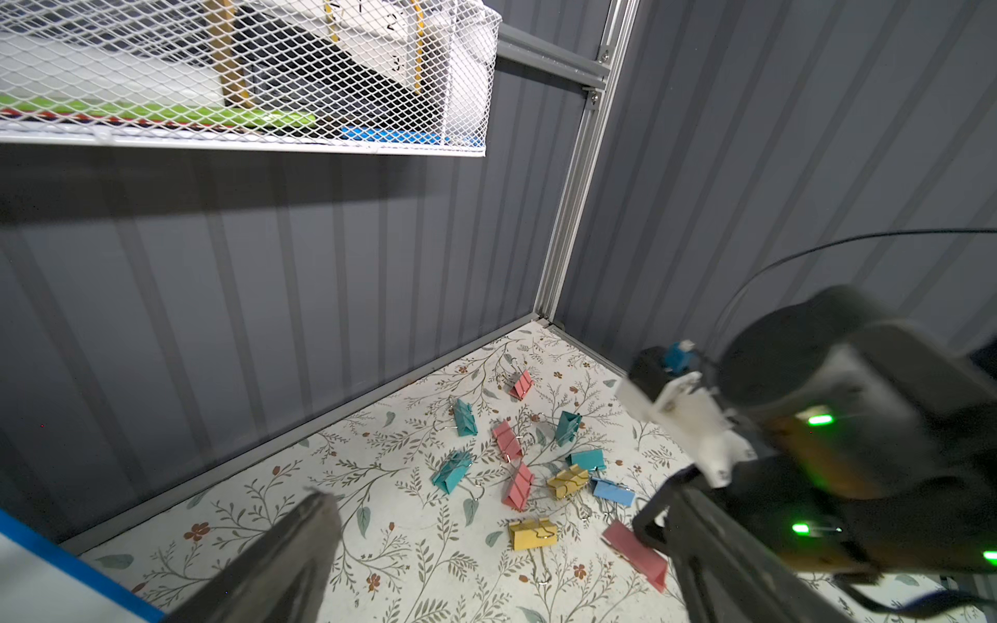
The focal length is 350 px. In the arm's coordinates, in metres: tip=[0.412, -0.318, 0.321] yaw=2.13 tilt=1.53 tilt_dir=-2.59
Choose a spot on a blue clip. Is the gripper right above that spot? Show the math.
Blue clip: at (569, 422)
Spot straight below the gripper: below the image
Error right in the image: about 0.133 m
Error up in the image: about 0.298 m
Image right, in the arm's axes = (cos(yaw), sin(yaw)) = (cos(2.13), sin(2.13)) = (-0.531, 0.848)
Image up, in the arm's axes = (-sin(yaw), cos(yaw)) = (-0.848, -0.531)
Move = error right * image right + error up * image up = 0.133 * (-0.531, 0.848) + 0.298 * (-0.848, -0.531) = (-0.323, -0.045) m
New position = tip + move = (0.412, -0.318) + (-0.323, -0.045) = (0.089, -0.363) m
Length of the move = sqrt((-0.323)^2 + (-0.045)^2) = 0.326 m
Lined up (within 0.02 m)? 0.326 >= 0.02, so no
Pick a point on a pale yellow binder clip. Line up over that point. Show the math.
Pale yellow binder clip: at (531, 533)
Spot straight below the gripper: below the image
Error right in the image: about 0.072 m
Error up in the image: about 0.165 m
Image right, in the arm's axes = (cos(yaw), sin(yaw)) = (cos(2.13), sin(2.13)) = (-0.531, 0.848)
Image up, in the arm's axes = (-sin(yaw), cos(yaw)) = (-0.848, -0.531)
Move = error right * image right + error up * image up = 0.072 * (-0.531, 0.848) + 0.165 * (-0.848, -0.531) = (-0.178, -0.027) m
New position = tip + move = (0.412, -0.318) + (-0.178, -0.027) = (0.234, -0.345) m
Length of the move = sqrt((-0.178)^2 + (-0.027)^2) = 0.180 m
Already lined up (within 0.02 m)? 0.180 >= 0.02, so no
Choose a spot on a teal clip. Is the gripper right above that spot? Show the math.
Teal clip: at (452, 472)
Spot straight below the gripper: below the image
Error right in the image: about -0.023 m
Error up in the image: about 0.223 m
Image right, in the arm's axes = (cos(yaw), sin(yaw)) = (cos(2.13), sin(2.13)) = (-0.531, 0.848)
Image up, in the arm's axes = (-sin(yaw), cos(yaw)) = (-0.848, -0.531)
Move = error right * image right + error up * image up = -0.023 * (-0.531, 0.848) + 0.223 * (-0.848, -0.531) = (-0.177, -0.138) m
New position = tip + move = (0.412, -0.318) + (-0.177, -0.138) = (0.235, -0.456) m
Length of the move = sqrt((-0.177)^2 + (-0.138)^2) = 0.224 m
Lined up (within 0.02 m)? 0.224 >= 0.02, so no
